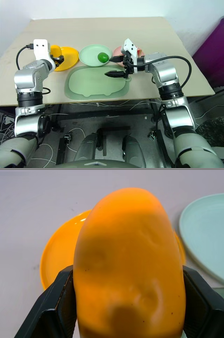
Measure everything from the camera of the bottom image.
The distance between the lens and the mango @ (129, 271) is 6.3 centimetres.
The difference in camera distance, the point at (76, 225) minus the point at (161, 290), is 18.3 centimetres.
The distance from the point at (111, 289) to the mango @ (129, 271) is 1.1 centimetres.
